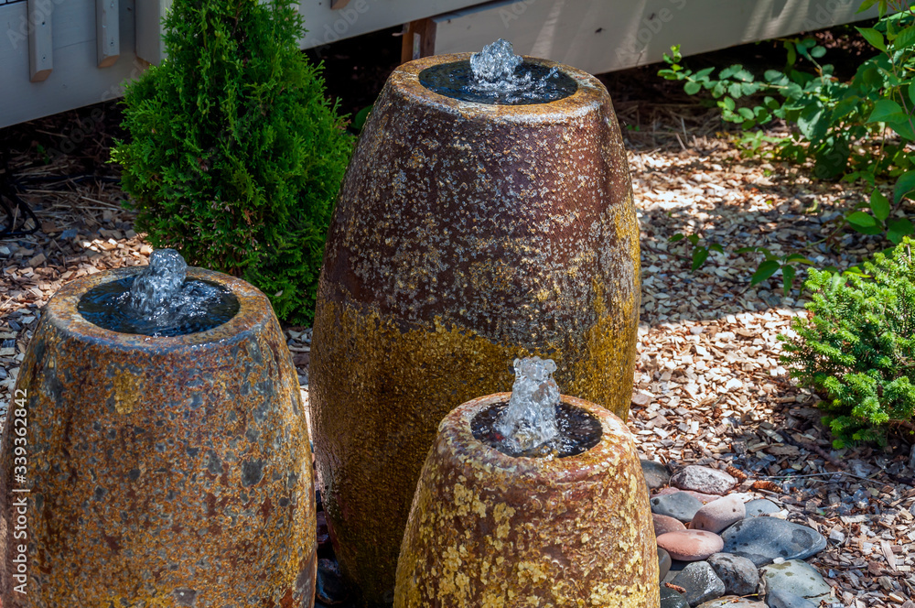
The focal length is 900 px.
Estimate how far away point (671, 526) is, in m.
3.558
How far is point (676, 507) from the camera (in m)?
3.711
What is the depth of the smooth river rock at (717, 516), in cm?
360.5
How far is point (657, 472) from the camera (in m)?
3.975
